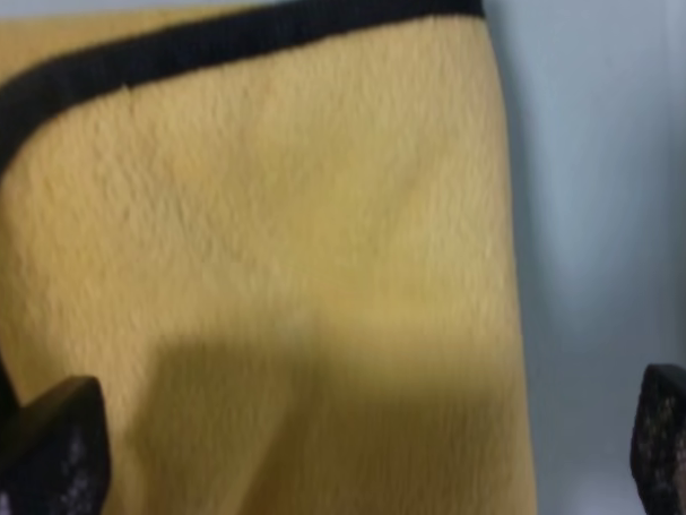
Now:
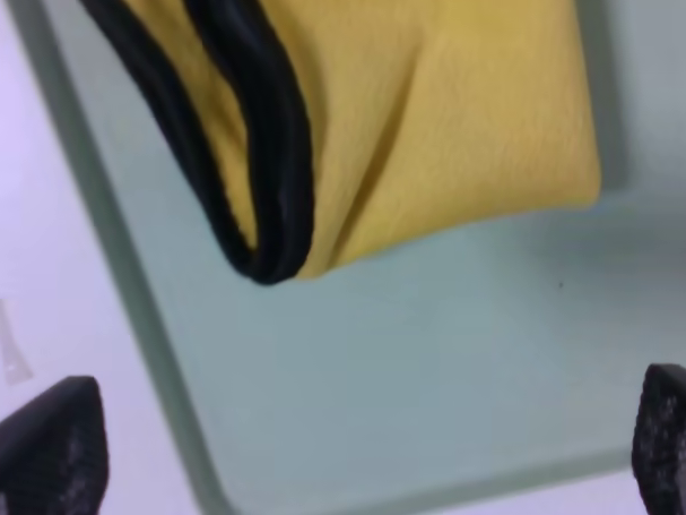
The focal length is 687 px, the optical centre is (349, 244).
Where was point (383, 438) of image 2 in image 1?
out of view
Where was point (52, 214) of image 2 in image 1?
out of view
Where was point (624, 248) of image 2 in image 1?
out of view
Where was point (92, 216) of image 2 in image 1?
out of view
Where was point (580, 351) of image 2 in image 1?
out of view
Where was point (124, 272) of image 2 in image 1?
out of view
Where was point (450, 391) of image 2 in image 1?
out of view
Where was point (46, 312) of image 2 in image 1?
out of view
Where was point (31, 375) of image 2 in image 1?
out of view
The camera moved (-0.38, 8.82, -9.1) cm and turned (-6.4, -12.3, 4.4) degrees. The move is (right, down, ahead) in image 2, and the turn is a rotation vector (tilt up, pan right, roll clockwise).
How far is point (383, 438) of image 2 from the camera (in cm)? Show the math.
Same point in image 1: out of view, so can't triangulate
Depth: about 31.0 cm
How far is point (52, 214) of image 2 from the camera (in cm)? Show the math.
Same point in image 1: out of view, so can't triangulate
Depth: about 28.0 cm
